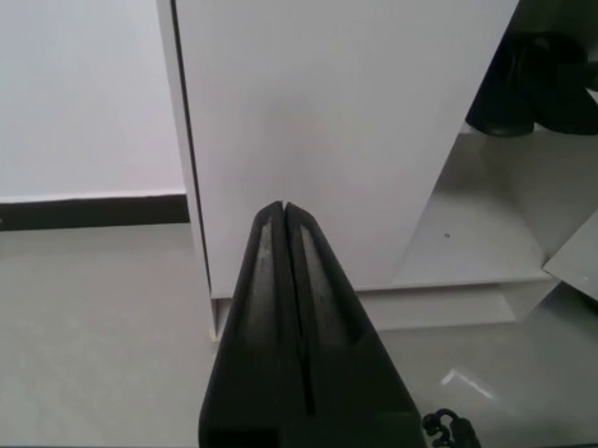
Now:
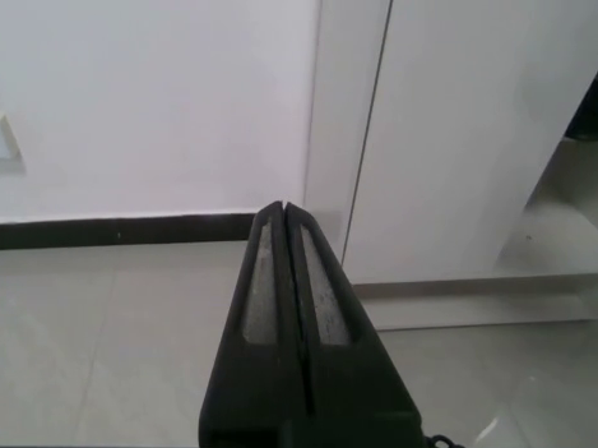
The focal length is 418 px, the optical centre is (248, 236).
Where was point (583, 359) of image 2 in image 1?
[500, 371]
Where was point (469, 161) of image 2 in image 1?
[331, 165]
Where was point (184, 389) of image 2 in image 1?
[42, 405]
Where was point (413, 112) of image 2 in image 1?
[235, 107]
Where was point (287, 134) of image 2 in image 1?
[168, 108]
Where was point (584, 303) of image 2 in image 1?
[513, 305]
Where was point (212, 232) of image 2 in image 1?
[103, 218]
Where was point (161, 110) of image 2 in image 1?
[5, 81]
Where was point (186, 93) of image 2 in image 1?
[31, 60]
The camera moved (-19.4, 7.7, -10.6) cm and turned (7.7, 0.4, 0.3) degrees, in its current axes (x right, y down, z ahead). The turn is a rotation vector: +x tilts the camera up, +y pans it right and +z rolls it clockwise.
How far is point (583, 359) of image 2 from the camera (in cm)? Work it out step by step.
Same point in image 1: (500, 371)
Lens distortion: small
With the camera's turn undone = (500, 371) rotated by (-7.7, -0.4, -0.3) degrees = (511, 434)
Disparity in y = 434 − 359 = 75 px
Pixels from centre = 434 − 236 = 198 px
Depth = (focal length × move down − pixels from centre × move ahead) ÷ disparity = (418 × 7.7 − 198 × (-10.6)) ÷ 75 = (3218.6 − (-2098.8)) ÷ 75 = 5317.4 ÷ 75 = 70.9 cm
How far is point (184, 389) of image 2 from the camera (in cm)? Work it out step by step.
Same point in image 1: (42, 405)
Lens distortion: small
With the camera's turn undone = (42, 405) rotated by (-7.7, -0.4, -0.3) degrees = (25, 477)
Disparity in x = 25 − 184 = -159 px
Pixels from centre = 25 − 248 = -223 px
Depth = (focal length × move right − pixels from centre × move ahead) ÷ disparity = (418 × (-19.4) − (-223) × (-10.6)) ÷ (-159) = (-8109.2 − 2363.8) ÷ (-159) = -10473 ÷ (-159) = 65.9 cm
